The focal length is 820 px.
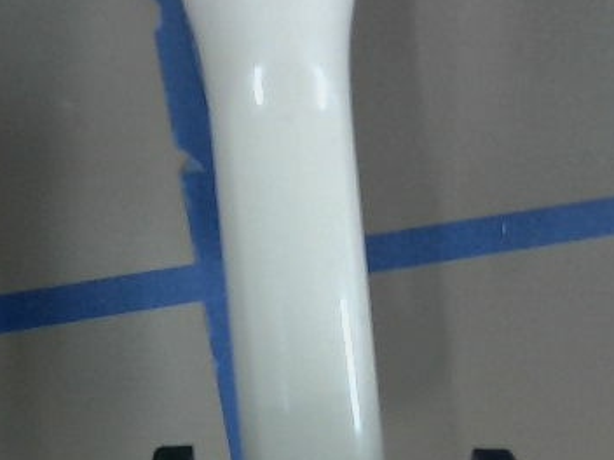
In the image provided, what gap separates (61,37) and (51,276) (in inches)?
2.18

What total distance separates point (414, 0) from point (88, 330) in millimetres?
109

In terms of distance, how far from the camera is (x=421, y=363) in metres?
0.21

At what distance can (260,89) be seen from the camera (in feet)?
0.44

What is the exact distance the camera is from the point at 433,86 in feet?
0.63

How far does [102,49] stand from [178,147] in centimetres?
2.7

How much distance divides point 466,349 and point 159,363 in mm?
79

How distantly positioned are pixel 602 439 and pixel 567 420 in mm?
12

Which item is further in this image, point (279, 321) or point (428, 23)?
point (428, 23)

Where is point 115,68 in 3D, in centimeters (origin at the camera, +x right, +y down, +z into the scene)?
(-4.2, -3.6, 18.2)

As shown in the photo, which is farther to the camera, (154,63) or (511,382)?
(511,382)

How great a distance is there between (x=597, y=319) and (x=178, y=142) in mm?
116

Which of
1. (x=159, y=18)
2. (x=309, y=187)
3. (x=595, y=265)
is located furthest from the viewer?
(x=595, y=265)

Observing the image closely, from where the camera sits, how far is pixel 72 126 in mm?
185

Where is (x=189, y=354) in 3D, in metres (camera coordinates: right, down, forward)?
(-0.030, 0.031, 0.203)

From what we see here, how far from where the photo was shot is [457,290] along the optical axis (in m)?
0.21

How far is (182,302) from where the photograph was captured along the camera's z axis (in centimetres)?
19.9

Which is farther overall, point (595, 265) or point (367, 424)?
point (595, 265)

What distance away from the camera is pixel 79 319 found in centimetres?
19.7

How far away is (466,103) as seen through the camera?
194mm

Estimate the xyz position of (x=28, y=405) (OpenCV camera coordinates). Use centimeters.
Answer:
(-7.1, 4.4, 20.2)

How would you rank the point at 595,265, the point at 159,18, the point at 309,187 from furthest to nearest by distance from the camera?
the point at 595,265, the point at 159,18, the point at 309,187

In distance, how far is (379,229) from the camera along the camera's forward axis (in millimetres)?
200
